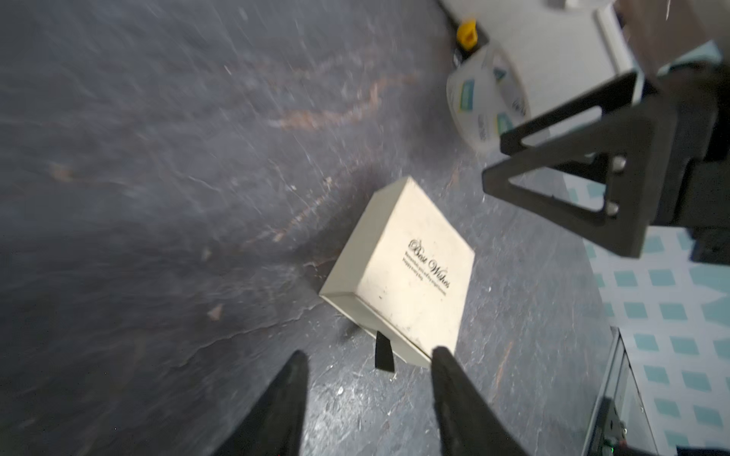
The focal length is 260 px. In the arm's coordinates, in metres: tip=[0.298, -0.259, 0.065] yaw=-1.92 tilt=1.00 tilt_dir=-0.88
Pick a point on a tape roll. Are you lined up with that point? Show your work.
Tape roll: pixel (486, 102)
Where the gripper would land if lowered straight down: (307, 352)
Error right in the picture ≈ 0.164 m
Error up in the picture ≈ 0.214 m
Picture right, in the arm's axes = (cos(yaw), sin(yaw)) = (cos(-1.92), sin(-1.92)) = (-0.342, -0.940)
Picture up, in the arm's axes = (-sin(yaw), cos(yaw)) = (0.940, -0.342)
Move = error right · picture right + error up · picture up = 0.164 · (-0.342, -0.940) + 0.214 · (0.940, -0.342) = (0.145, -0.227) m
New position = tip + move = (0.298, -0.259) + (0.145, -0.227) = (0.443, -0.486) m
Length of the move = √(0.145² + (-0.227)²) = 0.269 m
Lined up (within 0.02 m)? 0.269 ≥ 0.02, so no
